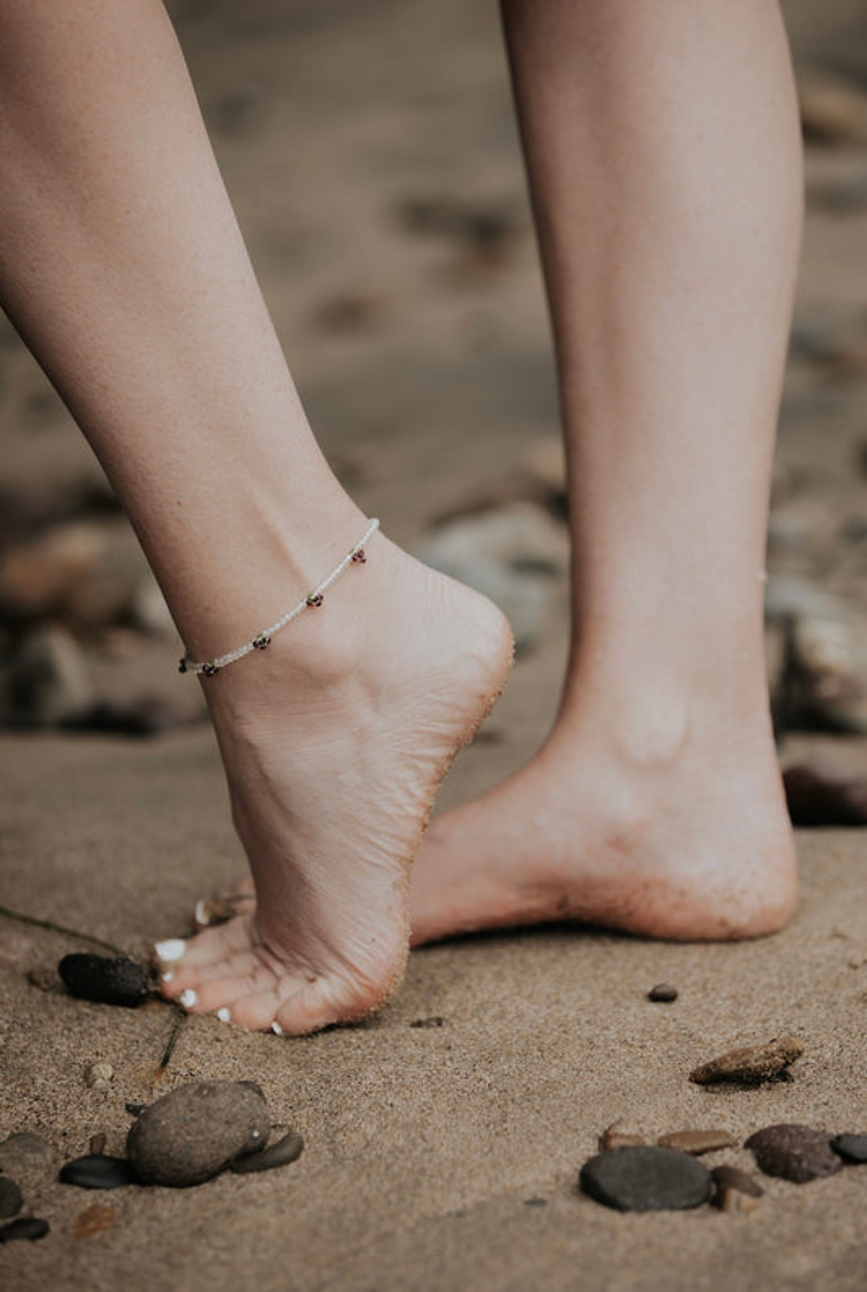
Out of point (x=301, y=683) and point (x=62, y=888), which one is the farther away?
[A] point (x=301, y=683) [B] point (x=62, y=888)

B

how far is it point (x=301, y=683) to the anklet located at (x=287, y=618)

2.6 centimetres

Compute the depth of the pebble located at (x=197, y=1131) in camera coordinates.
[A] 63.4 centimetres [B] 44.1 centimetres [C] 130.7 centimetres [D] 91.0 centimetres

A

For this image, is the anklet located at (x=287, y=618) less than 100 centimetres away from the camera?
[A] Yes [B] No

A

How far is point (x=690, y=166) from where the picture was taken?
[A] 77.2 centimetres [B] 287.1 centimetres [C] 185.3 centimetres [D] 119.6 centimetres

A

